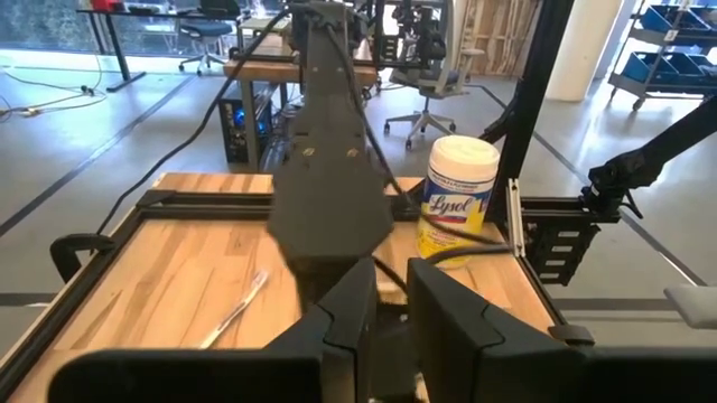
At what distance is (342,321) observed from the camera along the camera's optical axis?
0.067 meters

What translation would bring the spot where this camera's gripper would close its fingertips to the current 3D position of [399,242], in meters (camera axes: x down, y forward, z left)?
(0.054, 0.594, -0.064)

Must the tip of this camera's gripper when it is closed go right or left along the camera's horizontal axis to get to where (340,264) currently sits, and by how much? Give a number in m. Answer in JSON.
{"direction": "left", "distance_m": 0.020}

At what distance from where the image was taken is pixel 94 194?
2361 millimetres

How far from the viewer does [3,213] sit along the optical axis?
2.153 meters

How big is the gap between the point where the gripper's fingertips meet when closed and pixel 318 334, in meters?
0.051

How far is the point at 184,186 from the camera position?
82.5 cm

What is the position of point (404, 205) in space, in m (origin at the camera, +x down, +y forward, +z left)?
(0.001, 0.757, -0.092)

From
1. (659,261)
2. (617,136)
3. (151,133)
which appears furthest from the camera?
(617,136)

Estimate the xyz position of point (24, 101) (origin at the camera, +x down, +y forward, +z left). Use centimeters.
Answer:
(-103.6, 358.9, 336.7)

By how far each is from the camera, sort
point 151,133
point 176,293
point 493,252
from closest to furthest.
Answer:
point 176,293, point 493,252, point 151,133

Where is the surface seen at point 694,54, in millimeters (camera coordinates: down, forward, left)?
(-1650, 3933, -3648)

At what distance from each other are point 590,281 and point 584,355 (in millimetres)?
2233

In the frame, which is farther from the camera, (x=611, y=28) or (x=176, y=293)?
(x=611, y=28)

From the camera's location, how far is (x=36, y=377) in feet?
1.462

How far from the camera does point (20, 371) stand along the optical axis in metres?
0.443

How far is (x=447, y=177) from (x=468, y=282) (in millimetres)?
195

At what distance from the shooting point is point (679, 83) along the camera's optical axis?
401.2cm

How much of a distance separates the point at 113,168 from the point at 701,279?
3.798 metres

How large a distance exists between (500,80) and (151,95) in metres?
4.382

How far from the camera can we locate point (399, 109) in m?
3.909

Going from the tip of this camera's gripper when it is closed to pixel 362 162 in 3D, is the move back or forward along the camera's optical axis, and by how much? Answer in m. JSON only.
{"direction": "forward", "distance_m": 0.086}

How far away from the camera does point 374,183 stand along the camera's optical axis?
191 millimetres

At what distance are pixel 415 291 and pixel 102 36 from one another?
5659 mm

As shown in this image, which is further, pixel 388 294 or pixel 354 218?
pixel 388 294

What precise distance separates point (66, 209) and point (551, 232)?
264.4 centimetres
